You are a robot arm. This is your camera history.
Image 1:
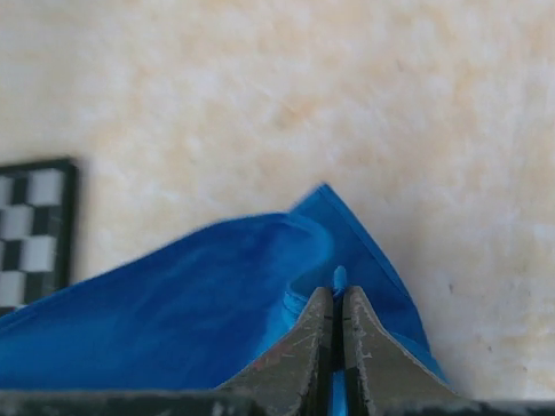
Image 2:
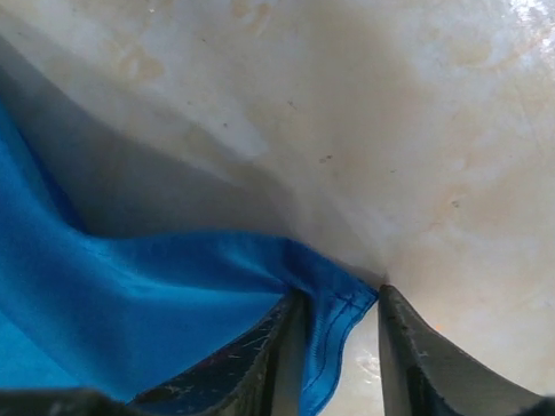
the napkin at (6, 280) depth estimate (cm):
15.4
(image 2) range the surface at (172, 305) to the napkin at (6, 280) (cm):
4.7
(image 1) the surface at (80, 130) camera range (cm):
60.1
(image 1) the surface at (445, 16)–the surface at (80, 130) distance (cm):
41.5
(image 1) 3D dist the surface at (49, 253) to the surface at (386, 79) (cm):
38.5
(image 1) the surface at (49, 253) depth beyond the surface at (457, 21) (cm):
11.7
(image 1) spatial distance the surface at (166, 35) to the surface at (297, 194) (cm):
25.3
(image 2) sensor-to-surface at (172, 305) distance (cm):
15.5
